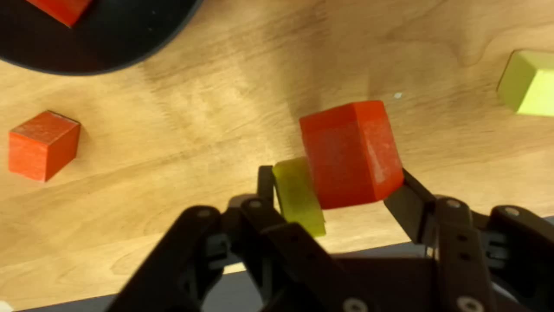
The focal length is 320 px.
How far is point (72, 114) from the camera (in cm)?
24.8
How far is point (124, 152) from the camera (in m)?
0.264
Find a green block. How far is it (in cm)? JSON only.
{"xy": [299, 203], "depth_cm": 15.6}
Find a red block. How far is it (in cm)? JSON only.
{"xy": [347, 132], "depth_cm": 14.0}
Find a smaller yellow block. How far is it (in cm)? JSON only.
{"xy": [526, 87], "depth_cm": 19.5}
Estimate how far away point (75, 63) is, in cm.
16.8
